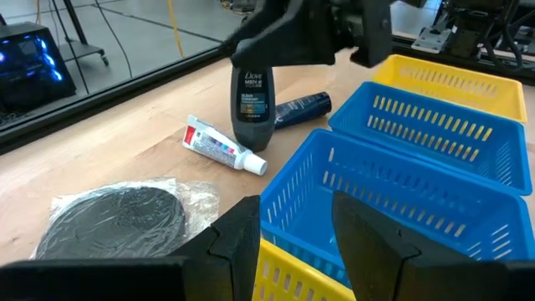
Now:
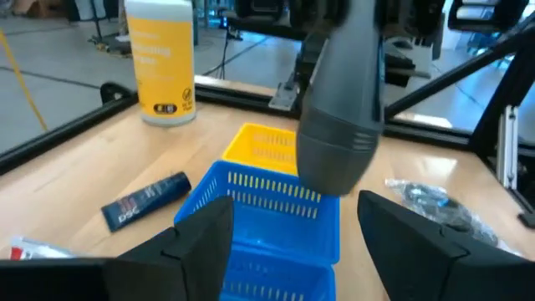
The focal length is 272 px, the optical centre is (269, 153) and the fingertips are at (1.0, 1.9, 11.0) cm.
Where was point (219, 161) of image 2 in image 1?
[369, 83]
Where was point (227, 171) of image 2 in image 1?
[375, 95]
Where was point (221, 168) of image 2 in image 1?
[370, 90]
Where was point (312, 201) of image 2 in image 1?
[475, 139]
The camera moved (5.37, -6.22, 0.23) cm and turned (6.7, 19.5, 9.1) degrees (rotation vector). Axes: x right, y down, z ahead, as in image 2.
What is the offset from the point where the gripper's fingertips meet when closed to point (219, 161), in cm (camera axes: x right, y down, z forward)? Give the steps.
In image 1: (369, 83)
Lens distortion: small
Without the rotation = (369, 83) rotated by (-6.7, -19.5, -9.1) degrees = (263, 112)
Disparity in y = 112 - 161 = -49 px
Pixels from centre = 112 - 153 = -41 px
Depth = (focal length * move down - pixels from centre * move ahead) / disparity = (272 * (-6.22) - (-41) * 0.23) / (-49) = (-1691.84 - (-9.43)) / (-49) = -1682.41 / (-49) = 34.3 cm
Right of the camera = (x - centre x) * depth / focal length = (219 - 269) * 34.3 / 272 = -6.3 cm
Down from the camera = (y - centre y) * depth / focal length = (161 - 153) * 34.3 / 272 = 1.0 cm
Offset = (right, down, depth) - fingertips = (-6.3, 1.0, 34.3) - (1.0, 1.9, 11.0) = (-7.3, -0.9, 23.3) cm
Between the fingers? no
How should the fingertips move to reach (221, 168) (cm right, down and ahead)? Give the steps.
In image 1: (370, 90)
Lens distortion: small
Without the rotation = (370, 90) rotated by (-6.7, -19.5, -9.1) degrees = (265, 119)
Disparity in y = 119 - 168 = -49 px
Pixels from centre = 119 - 153 = -34 px
Depth = (focal length * move down - pixels from centre * move ahead) / disparity = (272 * (-6.22) - (-34) * 0.23) / (-49) = (-1691.84 - (-7.82)) / (-49) = -1684.02 / (-49) = 34.4 cm
Right of the camera = (x - centre x) * depth / focal length = (221 - 269) * 34.4 / 272 = -6.1 cm
Down from the camera = (y - centre y) * depth / focal length = (168 - 153) * 34.4 / 272 = 1.9 cm
Offset = (right, down, depth) - fingertips = (-6.1, 1.9, 34.4) - (1.0, 1.9, 11.0) = (-7.1, 0.0, 23.4) cm
Between the fingers? no
